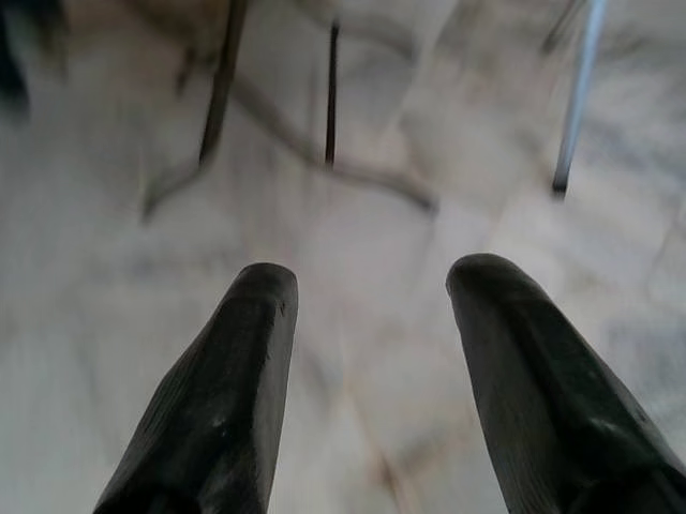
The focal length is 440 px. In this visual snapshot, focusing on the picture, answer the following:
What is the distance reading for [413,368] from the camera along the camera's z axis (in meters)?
0.714

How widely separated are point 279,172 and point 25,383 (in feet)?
2.040

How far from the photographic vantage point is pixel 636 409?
0.218 ft

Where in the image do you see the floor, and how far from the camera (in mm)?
(354,354), 735 mm

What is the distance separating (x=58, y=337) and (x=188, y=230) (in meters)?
0.311

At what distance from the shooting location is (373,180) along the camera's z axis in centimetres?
89.4

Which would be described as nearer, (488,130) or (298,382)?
(298,382)

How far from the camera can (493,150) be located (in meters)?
0.898

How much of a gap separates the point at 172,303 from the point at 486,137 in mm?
713

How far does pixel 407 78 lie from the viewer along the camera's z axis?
40.34 inches

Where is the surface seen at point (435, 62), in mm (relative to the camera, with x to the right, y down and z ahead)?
(210, -465, 1041)

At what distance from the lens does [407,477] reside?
639 millimetres

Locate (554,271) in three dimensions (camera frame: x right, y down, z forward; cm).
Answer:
(37.3, 2.7, 78.5)

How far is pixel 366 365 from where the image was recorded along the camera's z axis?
0.724m

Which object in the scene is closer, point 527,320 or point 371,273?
point 527,320

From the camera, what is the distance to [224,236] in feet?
2.838

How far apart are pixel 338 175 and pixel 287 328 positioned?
0.841 m

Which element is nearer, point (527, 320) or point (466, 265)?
point (527, 320)
